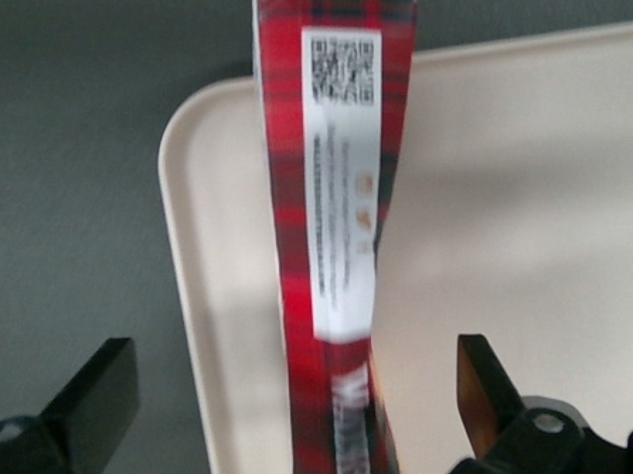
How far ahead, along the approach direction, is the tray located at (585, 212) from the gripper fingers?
100 millimeters
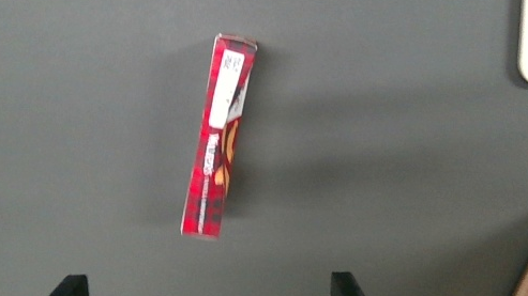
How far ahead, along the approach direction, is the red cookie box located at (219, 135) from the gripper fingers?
256 millimeters
